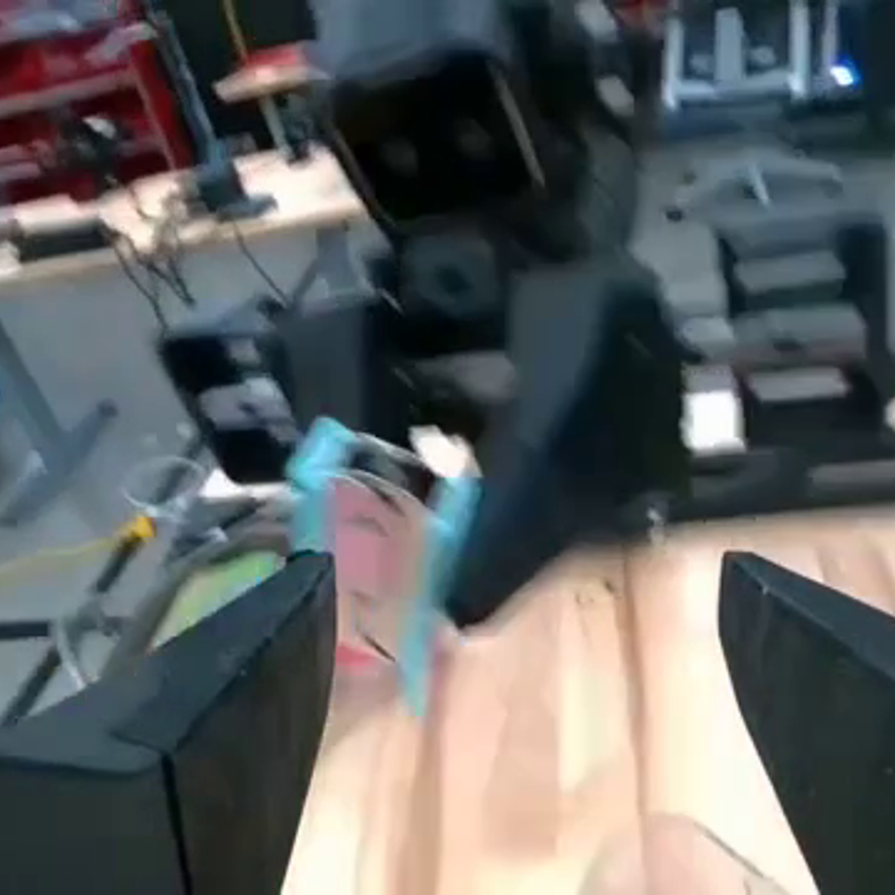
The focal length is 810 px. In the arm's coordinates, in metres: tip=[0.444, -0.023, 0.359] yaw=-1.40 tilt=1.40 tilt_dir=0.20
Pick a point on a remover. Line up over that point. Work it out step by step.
Remover: at (381, 538)
Going straight down, the gripper lands: below the image
Offset right in the image ~ -0.020 m
Offset up in the image ~ 0.009 m
Image right, in the arm's axes = (cos(yaw), sin(yaw)) = (cos(-1.40), sin(-1.40)) = (0.170, -0.985)
Image up, in the arm's axes = (-sin(yaw), cos(yaw)) = (0.985, 0.170)
Move = offset right * image right + offset up * image up = -0.020 * (0.170, -0.985) + 0.009 * (0.985, 0.170) = (0.005, 0.021) m
Target = tip + move = (0.444, -0.023) + (0.005, 0.021) = (0.449, -0.002) m
Distance to move = sqrt(0.005**2 + 0.021**2) = 0.022 m
Lined up before moving (within 0.02 m)? 0.022 >= 0.02, so no
